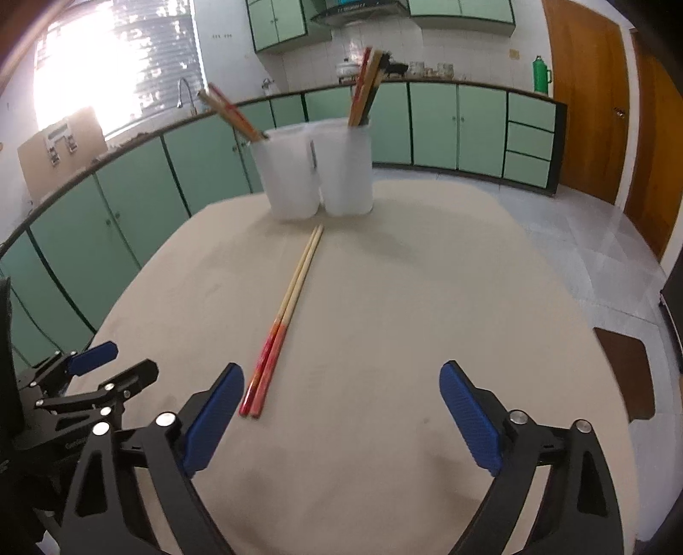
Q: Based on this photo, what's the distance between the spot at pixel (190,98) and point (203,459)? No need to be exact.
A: It's about 228 cm.
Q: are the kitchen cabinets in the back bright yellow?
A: No, they're green.
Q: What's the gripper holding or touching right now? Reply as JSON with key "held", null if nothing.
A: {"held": null}
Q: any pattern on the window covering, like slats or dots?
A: Horizontal slats
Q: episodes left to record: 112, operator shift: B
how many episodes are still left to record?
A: There are 112 episodes left to record.
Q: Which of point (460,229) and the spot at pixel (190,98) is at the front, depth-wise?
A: It looks like point (460,229) is nearer.
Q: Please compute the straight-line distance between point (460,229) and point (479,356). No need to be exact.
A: Just about 18 cm.
